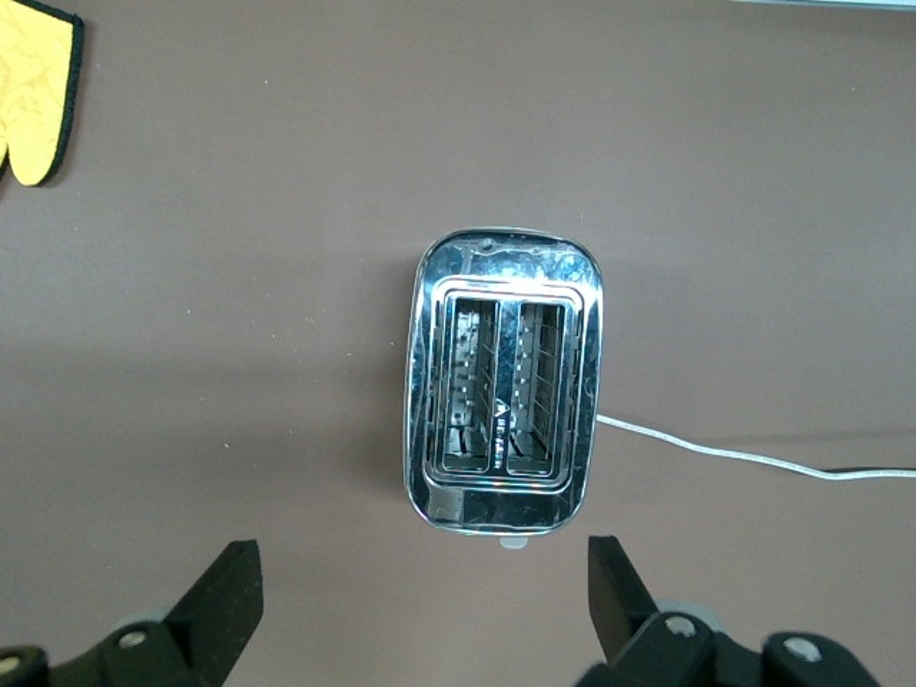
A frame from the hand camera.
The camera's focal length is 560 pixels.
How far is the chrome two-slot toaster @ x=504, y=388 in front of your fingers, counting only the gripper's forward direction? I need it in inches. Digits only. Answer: 10.8
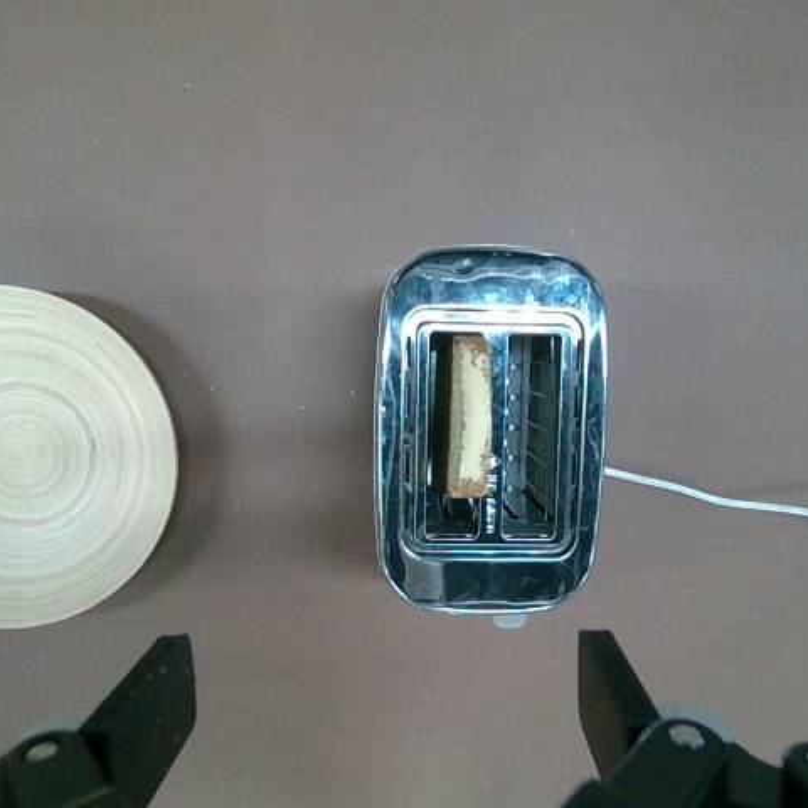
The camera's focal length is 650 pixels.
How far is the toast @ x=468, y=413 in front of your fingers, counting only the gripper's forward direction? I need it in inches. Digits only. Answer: 10.3
